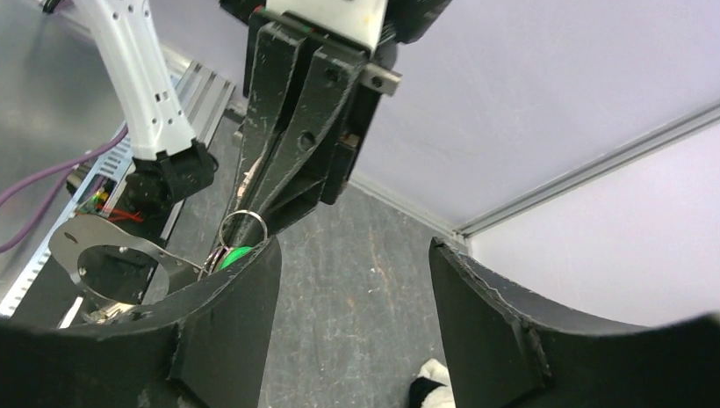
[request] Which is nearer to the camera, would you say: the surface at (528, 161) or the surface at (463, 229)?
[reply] the surface at (528, 161)
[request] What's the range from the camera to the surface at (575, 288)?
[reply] roughly 78.4 centimetres
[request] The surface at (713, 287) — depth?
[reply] roughly 61.3 centimetres
